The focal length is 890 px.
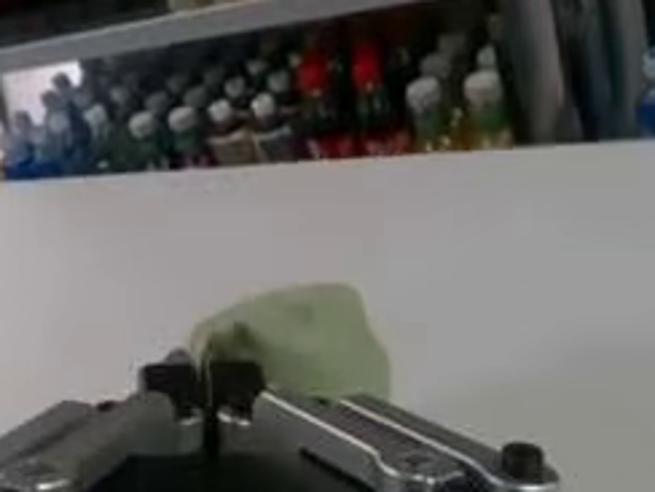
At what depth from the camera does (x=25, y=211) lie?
578 mm

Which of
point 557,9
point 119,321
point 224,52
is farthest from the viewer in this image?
point 224,52

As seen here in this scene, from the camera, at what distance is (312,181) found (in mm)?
492

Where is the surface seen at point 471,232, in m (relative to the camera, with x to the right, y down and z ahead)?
(0.062, -0.007, 0.412)

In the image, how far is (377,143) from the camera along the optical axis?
3.651ft

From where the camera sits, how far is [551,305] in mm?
358

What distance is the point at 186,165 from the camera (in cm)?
126.0

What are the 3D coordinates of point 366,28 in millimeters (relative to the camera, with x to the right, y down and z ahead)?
(48, -285, 1172)

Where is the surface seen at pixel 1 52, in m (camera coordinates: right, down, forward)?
(-0.487, -0.288, 1.259)

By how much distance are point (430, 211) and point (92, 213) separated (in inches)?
8.84

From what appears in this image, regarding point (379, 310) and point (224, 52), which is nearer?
point (379, 310)

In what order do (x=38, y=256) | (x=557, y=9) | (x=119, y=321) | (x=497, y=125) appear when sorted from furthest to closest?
(x=497, y=125) > (x=557, y=9) > (x=38, y=256) > (x=119, y=321)

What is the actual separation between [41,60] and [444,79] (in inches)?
23.04

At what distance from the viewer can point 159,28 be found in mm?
1118

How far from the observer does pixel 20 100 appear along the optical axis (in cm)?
225.1

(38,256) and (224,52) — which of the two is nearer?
(38,256)

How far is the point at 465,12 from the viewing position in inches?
46.26

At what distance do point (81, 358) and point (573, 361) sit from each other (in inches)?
8.67

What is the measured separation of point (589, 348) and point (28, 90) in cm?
214.4

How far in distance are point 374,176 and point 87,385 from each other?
18.4cm

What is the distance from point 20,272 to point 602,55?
67.4 cm

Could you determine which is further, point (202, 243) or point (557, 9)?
point (557, 9)

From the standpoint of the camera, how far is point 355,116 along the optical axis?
1.14 m
